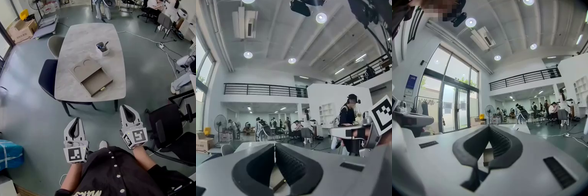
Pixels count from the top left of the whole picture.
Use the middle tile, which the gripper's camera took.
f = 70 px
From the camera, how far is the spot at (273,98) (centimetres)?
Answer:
Estimated at 472.9 cm.
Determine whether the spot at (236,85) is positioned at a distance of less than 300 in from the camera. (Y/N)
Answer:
Y
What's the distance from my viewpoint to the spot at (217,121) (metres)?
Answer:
Its depth is about 1.829 m.
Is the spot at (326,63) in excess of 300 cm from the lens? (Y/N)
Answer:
Y
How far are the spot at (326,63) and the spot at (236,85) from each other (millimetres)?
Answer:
About 8098 mm.
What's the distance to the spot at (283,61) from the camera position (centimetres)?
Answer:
The camera is 614.1 cm from the spot at (283,61).
